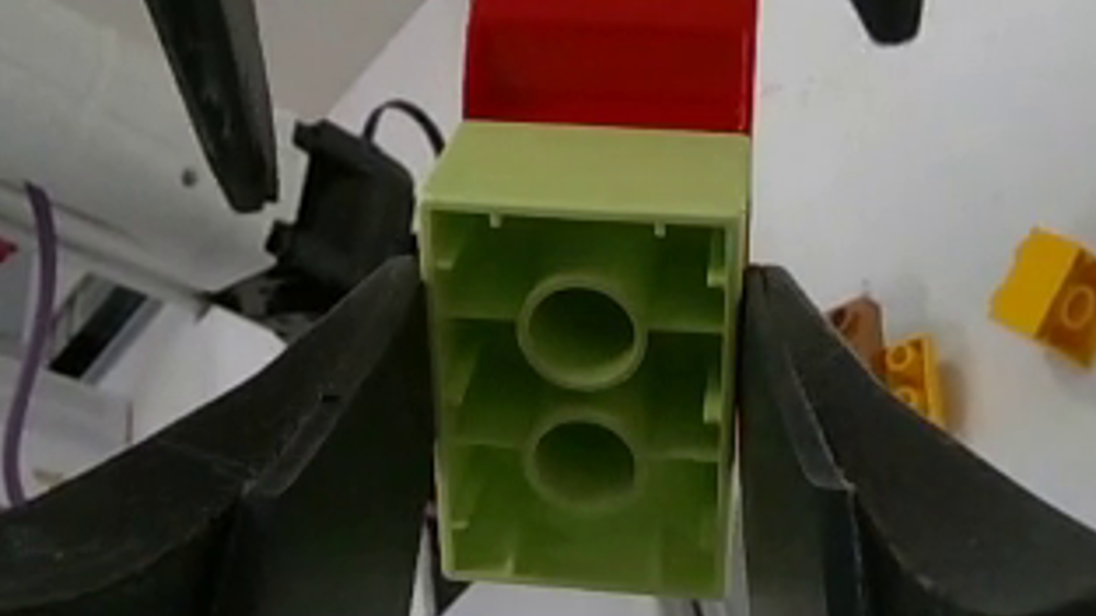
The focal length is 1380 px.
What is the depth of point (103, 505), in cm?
8.0
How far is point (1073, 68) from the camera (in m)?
0.47
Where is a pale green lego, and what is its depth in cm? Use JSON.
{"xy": [583, 246], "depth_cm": 13.7}
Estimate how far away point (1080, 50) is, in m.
0.47
